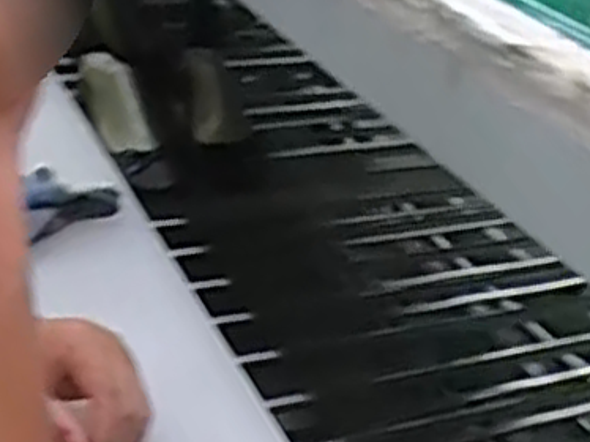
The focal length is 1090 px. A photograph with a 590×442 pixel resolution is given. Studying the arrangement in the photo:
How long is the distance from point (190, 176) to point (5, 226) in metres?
0.637

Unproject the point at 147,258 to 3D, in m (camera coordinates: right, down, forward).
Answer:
(-0.133, 0.034, 0.997)

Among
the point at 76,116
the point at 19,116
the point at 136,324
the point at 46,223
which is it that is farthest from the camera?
the point at 76,116

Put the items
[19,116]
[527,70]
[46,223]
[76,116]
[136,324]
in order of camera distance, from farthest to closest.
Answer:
[76,116] → [46,223] → [136,324] → [19,116] → [527,70]

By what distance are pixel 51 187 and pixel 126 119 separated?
19.7 cm

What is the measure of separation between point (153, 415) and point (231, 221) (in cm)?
47.9

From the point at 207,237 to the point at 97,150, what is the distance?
15.28 inches

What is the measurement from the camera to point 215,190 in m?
1.183

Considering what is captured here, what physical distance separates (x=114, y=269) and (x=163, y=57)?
424 mm

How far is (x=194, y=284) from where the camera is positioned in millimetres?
1031

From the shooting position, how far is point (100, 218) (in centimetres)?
101.9

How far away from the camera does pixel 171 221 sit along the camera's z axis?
3.849 ft

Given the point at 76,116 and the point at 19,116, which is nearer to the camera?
the point at 19,116

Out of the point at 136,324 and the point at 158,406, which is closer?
the point at 158,406

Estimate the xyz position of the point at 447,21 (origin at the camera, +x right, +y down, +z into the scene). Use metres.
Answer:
(0.082, -0.108, 0.583)

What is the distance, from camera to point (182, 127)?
4.466 feet

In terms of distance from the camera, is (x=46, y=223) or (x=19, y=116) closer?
(x=19, y=116)

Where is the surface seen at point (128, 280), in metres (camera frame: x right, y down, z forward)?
(-0.142, 0.051, 0.938)

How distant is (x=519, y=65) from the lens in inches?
19.92

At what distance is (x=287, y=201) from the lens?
4.040ft

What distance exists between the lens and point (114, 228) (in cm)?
102.2

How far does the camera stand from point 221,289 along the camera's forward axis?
1.048 metres

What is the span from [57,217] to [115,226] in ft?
0.186
